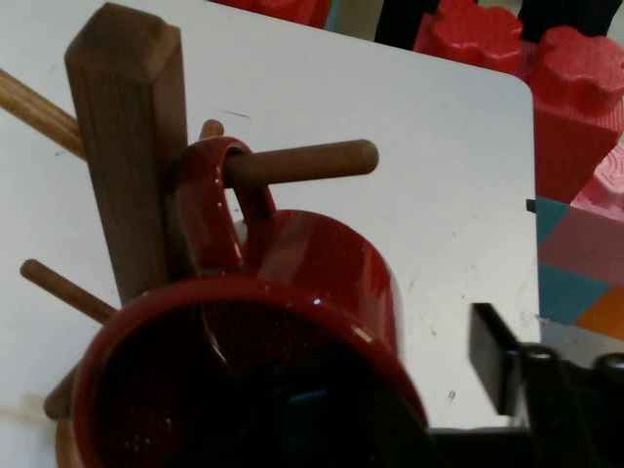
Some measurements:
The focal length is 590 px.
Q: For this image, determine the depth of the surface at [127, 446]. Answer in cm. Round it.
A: 18 cm.
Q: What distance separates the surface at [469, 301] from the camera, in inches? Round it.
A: 19 in.
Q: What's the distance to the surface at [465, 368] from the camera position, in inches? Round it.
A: 18 in.
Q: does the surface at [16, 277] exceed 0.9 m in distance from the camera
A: No.
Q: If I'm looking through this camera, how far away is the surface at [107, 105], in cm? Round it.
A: 15 cm.
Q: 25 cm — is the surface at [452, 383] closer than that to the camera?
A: No.
